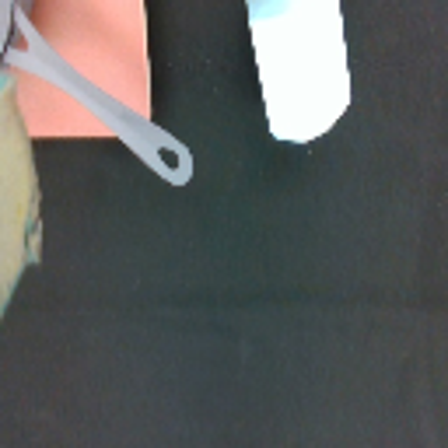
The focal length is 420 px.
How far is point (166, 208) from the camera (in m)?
0.349
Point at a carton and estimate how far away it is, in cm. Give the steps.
Location: (299, 71)
Edge pixels: (260, 74), (343, 62)
Apparent size = sqrt((343 - 260)^2 + (74 - 62)^2) = 84 px
Physical size: about 5.1 cm
Depth = focal length * physical size / apparent size = 420 * 5.1 / 84 = 25.5 cm
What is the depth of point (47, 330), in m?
0.379
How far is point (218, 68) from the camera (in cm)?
32.2
